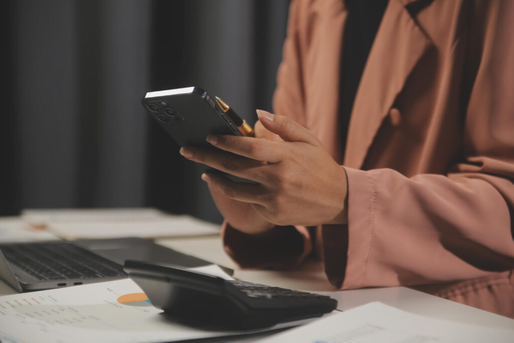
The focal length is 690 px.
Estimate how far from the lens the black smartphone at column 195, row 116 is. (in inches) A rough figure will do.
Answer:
It's roughly 24 in from the lens.
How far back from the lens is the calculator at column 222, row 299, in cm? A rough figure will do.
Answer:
I'd say 53 cm.
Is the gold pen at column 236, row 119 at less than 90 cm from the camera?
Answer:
Yes
